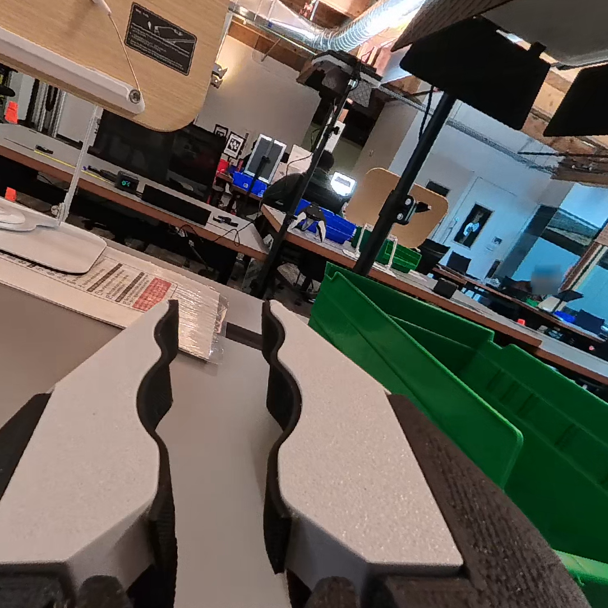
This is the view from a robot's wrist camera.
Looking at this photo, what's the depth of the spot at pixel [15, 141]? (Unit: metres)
1.551

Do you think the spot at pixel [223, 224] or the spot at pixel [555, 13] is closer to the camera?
spot at pixel [555, 13]

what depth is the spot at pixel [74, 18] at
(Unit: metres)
0.406

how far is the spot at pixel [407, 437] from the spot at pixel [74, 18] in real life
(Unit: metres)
0.485

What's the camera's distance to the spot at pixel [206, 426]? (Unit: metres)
0.281

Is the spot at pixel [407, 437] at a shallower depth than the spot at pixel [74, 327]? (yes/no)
Yes.

